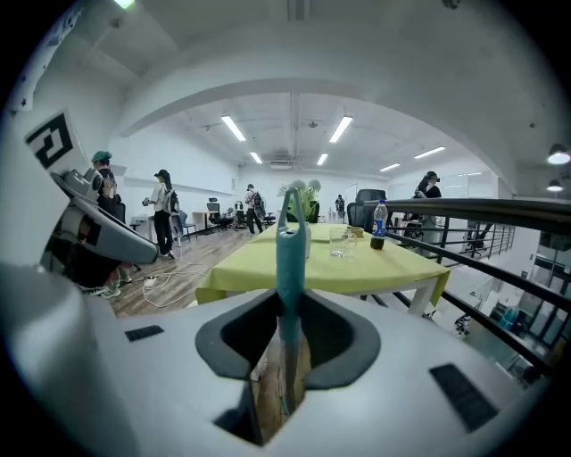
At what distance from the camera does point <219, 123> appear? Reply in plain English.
Point <219, 123> is at a depth of 2.95 metres.
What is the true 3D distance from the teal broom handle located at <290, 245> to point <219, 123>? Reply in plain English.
From the teal broom handle located at <290, 245> to point <219, 123> it is 4.43 metres.
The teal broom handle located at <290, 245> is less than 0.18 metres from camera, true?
Yes.
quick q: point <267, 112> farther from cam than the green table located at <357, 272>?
Yes.
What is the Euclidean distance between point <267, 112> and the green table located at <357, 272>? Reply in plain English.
Straight-line distance, point <267, 112> to the green table located at <357, 272>: 4.00 metres.
